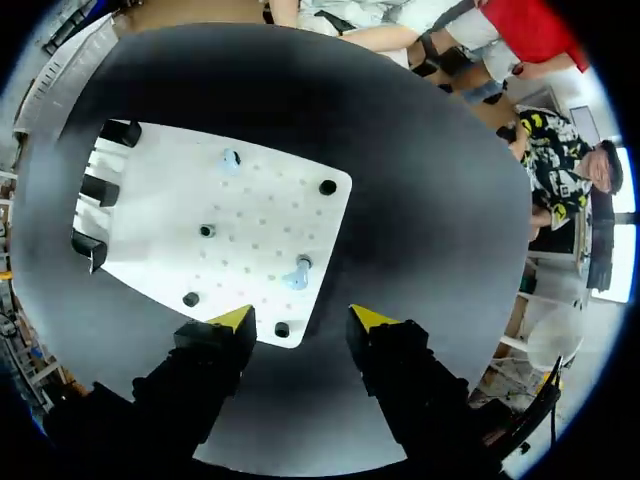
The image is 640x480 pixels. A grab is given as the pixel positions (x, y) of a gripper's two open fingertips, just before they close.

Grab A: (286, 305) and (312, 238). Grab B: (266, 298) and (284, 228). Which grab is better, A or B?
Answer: A

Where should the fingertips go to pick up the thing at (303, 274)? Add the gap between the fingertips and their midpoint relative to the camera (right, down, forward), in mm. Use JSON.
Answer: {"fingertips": [[283, 255], [314, 288]], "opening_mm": 36, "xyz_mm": [-7, 30, 162]}

